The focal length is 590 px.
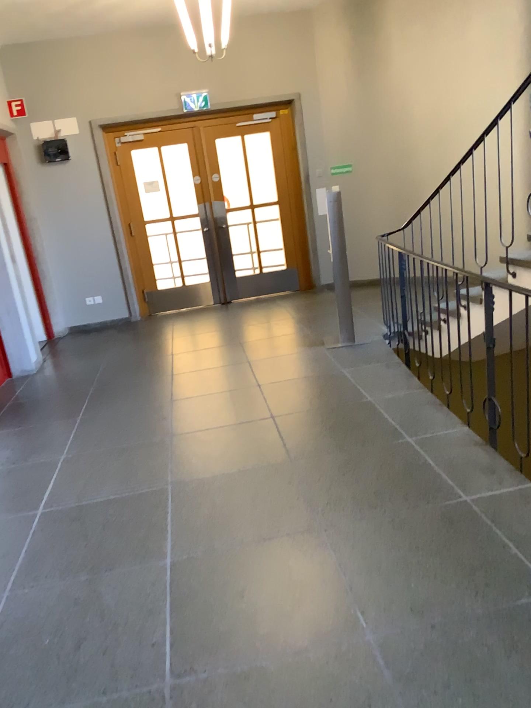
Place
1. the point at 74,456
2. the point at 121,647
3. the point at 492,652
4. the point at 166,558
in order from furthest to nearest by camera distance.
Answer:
1. the point at 74,456
2. the point at 166,558
3. the point at 121,647
4. the point at 492,652

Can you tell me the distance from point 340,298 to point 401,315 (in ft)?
1.78

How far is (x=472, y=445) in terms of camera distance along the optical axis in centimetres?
318

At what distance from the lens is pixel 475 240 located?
13.6 ft

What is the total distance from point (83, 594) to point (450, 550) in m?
1.51

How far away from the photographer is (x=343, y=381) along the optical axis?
4371mm

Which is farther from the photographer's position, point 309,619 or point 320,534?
point 320,534

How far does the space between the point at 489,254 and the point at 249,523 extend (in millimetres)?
2572

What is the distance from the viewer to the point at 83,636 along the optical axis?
7.12ft

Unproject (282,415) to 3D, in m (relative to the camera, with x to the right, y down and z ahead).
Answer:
(0.12, 0.46, 3.94)

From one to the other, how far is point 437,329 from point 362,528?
5.13 feet

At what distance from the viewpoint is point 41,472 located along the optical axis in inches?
140

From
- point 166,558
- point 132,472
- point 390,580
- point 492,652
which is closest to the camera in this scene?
point 492,652

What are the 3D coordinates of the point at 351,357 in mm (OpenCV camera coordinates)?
(718, 87, 4836)

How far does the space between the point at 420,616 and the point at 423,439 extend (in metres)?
1.40

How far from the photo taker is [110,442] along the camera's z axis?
3.88m

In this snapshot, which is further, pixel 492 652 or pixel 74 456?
pixel 74 456

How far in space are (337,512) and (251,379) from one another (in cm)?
210

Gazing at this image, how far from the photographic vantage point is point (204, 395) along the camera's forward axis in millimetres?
4520

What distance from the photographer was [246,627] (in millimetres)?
2107

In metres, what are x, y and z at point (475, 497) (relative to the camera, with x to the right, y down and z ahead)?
(0.97, 0.70, 2.70)

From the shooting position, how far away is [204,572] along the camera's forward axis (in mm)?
2434

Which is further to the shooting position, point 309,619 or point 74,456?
point 74,456
